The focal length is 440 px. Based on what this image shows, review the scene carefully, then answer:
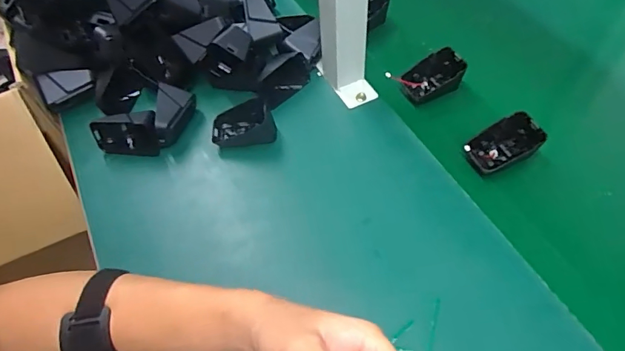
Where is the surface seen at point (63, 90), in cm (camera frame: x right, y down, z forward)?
(-28.8, -9.8, 50.8)

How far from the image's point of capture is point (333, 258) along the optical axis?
42.4cm

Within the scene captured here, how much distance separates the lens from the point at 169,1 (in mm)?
485

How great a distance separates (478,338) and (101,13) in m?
0.54

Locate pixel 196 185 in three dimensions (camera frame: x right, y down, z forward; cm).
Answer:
(-12.4, 1.1, 46.8)

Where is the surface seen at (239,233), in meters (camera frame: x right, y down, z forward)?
(-0.073, 0.058, 0.438)

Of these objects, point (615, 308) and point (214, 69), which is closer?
point (214, 69)

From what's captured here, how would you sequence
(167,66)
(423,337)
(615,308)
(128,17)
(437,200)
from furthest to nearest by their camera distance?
1. (615,308)
2. (167,66)
3. (128,17)
4. (437,200)
5. (423,337)

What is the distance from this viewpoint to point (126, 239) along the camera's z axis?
43.1 cm

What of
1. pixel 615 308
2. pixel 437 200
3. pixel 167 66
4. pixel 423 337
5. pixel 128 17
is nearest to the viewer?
pixel 423 337

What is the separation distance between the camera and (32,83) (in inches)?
19.44

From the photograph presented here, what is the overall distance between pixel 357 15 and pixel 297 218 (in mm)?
225

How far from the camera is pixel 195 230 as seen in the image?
43.8cm

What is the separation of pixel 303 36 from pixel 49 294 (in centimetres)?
37.7

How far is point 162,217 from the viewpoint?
445 mm

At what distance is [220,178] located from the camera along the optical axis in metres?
0.47

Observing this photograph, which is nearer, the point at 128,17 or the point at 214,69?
the point at 128,17

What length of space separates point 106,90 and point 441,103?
409 millimetres

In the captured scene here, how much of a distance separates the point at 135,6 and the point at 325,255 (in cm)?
33.9

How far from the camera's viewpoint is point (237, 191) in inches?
18.21

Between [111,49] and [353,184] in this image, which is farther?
[111,49]

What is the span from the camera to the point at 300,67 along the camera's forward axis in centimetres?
53.3

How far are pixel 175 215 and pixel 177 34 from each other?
8.14 inches
